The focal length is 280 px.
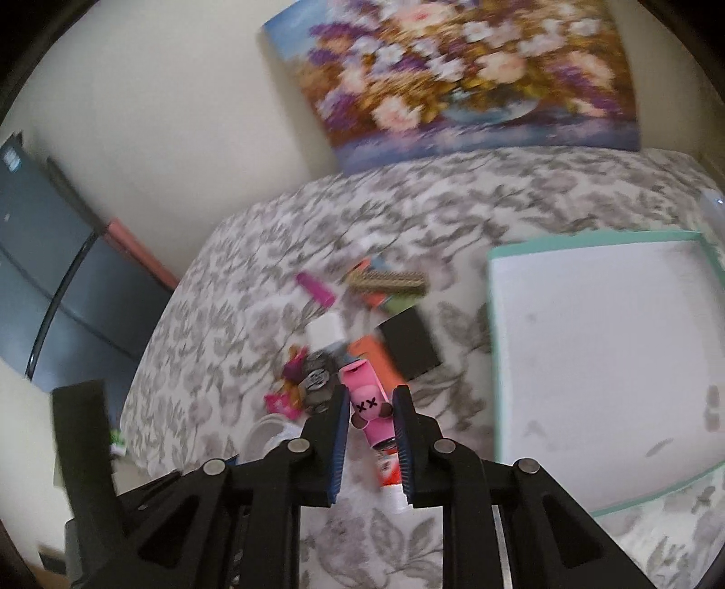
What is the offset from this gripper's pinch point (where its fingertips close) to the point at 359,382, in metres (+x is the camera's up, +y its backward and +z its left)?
(0.005, -0.008, 0.005)

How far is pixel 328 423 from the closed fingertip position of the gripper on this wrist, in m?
0.041

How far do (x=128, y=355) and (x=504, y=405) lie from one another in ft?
5.156

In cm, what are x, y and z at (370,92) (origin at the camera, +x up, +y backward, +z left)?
(39.1, -36.4, -0.6)

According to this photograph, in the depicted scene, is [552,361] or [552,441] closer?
[552,441]

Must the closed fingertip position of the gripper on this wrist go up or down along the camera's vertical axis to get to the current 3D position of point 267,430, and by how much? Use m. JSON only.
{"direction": "down", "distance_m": 0.049}

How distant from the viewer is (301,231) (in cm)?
47.2

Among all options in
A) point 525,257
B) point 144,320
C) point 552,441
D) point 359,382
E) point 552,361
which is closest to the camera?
point 359,382

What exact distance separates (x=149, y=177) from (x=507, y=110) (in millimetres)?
1133

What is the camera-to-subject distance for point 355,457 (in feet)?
0.731

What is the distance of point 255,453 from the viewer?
189 mm

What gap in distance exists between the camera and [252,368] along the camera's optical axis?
338 millimetres

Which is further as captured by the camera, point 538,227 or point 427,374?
point 538,227

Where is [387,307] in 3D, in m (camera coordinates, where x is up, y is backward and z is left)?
(0.012, -0.283, -0.020)

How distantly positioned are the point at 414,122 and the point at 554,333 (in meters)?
0.407

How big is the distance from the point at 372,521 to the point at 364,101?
582mm

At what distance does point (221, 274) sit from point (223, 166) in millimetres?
370

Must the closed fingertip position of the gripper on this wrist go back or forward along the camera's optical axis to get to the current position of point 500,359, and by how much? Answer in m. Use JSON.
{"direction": "forward", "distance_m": 0.062}

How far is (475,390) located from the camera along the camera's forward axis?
0.691ft

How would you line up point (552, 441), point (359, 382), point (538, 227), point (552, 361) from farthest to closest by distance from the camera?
point (538, 227) > point (552, 361) > point (552, 441) > point (359, 382)

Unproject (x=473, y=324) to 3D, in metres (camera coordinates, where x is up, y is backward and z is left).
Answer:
(-0.005, -0.241, -0.097)

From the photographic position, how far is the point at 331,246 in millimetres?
398

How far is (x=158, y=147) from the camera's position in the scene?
23.03 inches

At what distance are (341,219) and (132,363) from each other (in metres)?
1.372

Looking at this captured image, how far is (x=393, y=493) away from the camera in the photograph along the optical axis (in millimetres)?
191

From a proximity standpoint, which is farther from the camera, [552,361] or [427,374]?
[427,374]

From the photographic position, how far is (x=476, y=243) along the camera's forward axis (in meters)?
0.285
